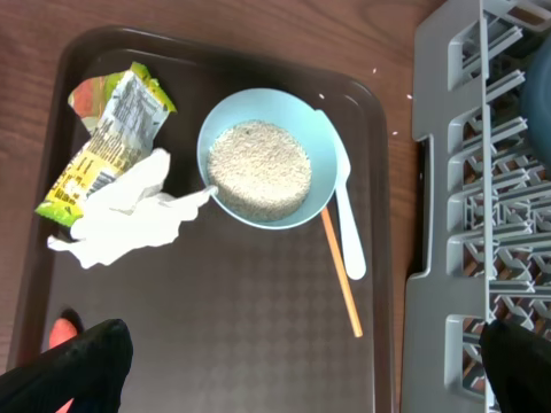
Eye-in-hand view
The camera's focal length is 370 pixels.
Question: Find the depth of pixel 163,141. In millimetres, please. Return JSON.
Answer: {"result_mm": 331}

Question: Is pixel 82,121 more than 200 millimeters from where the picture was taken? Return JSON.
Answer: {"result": true}

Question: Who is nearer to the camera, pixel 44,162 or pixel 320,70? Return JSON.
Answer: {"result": "pixel 44,162"}

